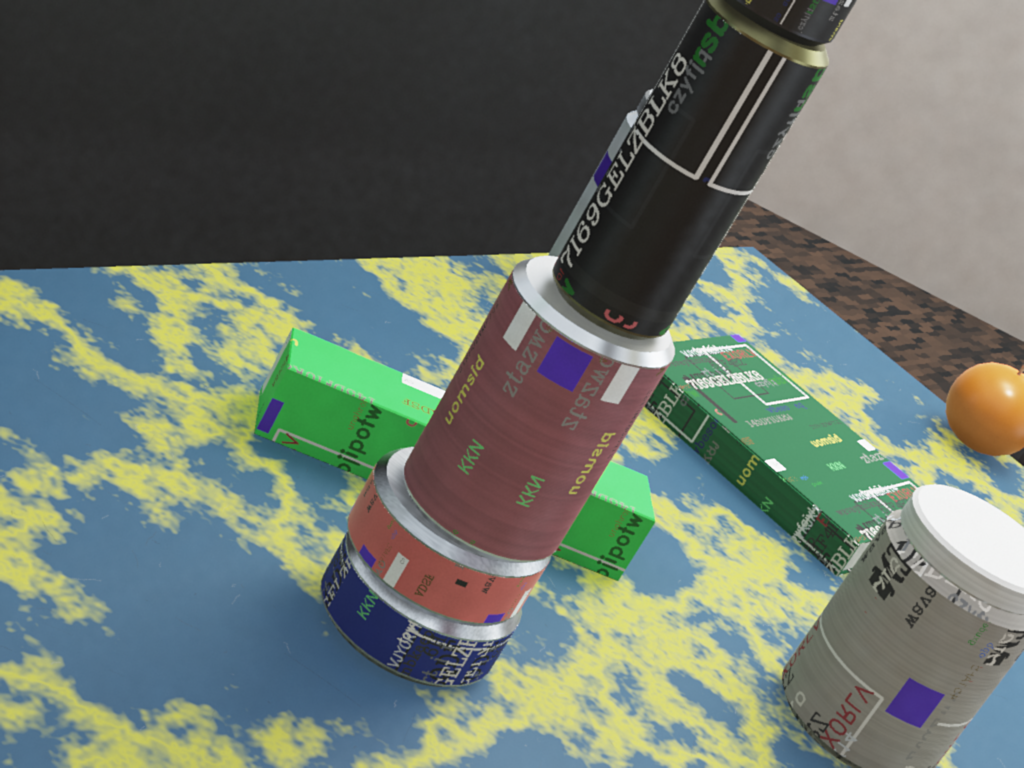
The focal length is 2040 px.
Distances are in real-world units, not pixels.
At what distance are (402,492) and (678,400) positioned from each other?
38.5 centimetres

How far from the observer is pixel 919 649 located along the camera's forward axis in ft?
3.107

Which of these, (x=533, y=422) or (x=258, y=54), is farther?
(x=258, y=54)

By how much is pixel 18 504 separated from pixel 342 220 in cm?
62.5

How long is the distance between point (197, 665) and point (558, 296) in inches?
8.05

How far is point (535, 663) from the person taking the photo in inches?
36.45

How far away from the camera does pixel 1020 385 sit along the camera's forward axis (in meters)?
1.397

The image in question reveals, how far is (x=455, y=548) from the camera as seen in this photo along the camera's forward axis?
2.738 feet

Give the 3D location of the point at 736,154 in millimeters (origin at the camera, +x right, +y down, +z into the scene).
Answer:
(84, -86, 765)

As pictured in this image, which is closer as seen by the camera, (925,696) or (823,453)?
(925,696)

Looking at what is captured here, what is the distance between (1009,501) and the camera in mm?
1377

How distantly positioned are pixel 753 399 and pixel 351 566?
1.453 feet

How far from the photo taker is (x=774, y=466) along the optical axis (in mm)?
1175

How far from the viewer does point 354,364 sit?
0.993 m

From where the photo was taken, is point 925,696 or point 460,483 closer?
point 460,483

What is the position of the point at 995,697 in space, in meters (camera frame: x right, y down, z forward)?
(0.266, 0.172, 1.120)

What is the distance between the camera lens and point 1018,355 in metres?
4.564
